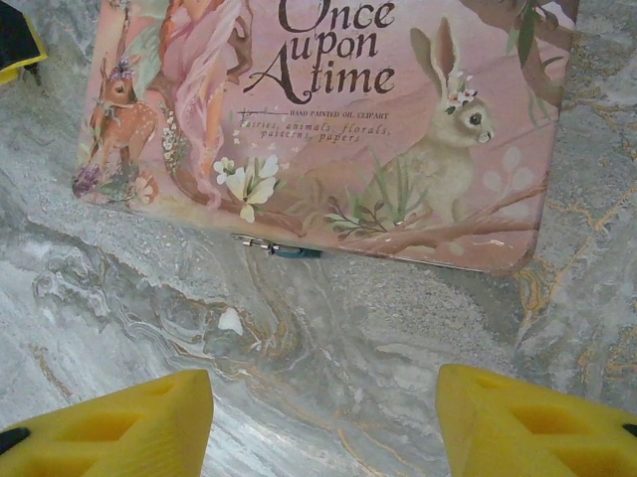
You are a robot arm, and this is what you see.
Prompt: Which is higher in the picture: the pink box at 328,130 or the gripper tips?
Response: The pink box at 328,130

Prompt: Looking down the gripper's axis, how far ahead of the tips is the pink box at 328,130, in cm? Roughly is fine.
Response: 10

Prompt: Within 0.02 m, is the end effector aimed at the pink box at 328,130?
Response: No

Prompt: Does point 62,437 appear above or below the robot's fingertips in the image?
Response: Below

